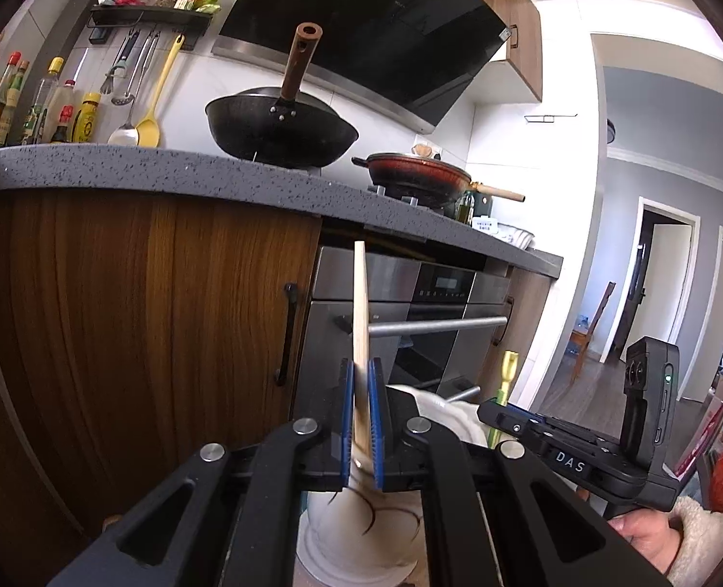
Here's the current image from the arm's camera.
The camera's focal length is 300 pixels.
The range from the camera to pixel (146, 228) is 25.2 cm.
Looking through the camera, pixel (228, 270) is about 32.6 cm away.
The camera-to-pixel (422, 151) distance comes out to 83.4 cm.
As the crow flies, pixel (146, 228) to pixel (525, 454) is 35.1 cm.
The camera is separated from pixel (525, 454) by 6.2 cm.
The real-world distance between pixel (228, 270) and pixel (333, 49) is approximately 82.5 cm.
